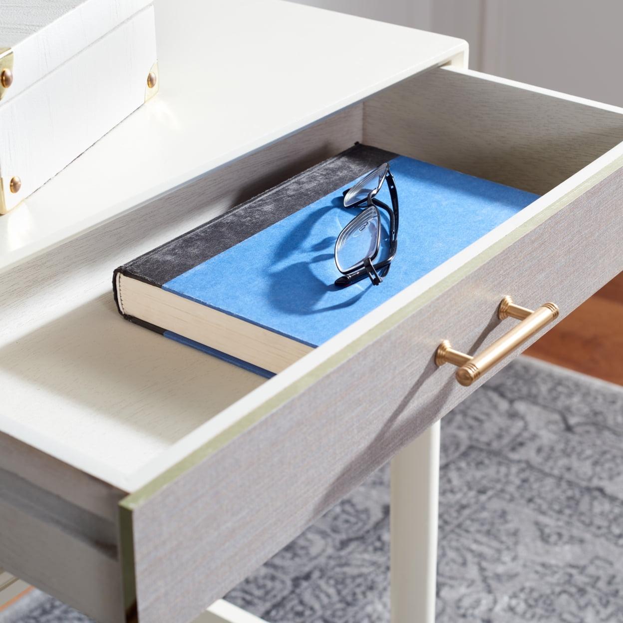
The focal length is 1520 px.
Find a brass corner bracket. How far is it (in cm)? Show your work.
Location: (152, 82)
Edge pixels: (148, 101), (156, 60)
Size in the image = √((156 - 148)² + (101 - 60)²) = 42 px
Physical size ≈ 2.6 cm
Distance from the camera = focal length × physical size / size in the image = 1520 × 2.6 / 42 = 94.1 cm
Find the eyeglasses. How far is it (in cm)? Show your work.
Location: (367, 230)
Edge pixels: (354, 282), (381, 165)
Size in the image = √((381 - 354)² + (282 - 165)²) = 120 px
Physical size ≈ 7.3 cm
Distance from the camera = focal length × physical size / size in the image = 1520 × 7.3 / 120 = 92.5 cm
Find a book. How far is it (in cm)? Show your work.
Location: (293, 261)
Edge pixels: (125, 318), (530, 193)
Size in the image = √((530 - 125)² + (318 - 193)²) = 424 px
Physical size ≈ 25.8 cm
Distance from the camera = focal length × physical size / size in the image = 1520 × 25.8 / 424 = 92.5 cm
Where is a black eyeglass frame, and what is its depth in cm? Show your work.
Location: (364, 216)
Edge pixels: (357, 281), (389, 165)
Size in the image = √((389 - 357)² + (281 - 165)²) = 120 px
Physical size ≈ 7.2 cm
Distance from the camera = focal length × physical size / size in the image = 1520 × 7.2 / 120 = 91.2 cm
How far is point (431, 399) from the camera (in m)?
0.840
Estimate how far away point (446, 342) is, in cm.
82.2
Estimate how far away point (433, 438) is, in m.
1.075
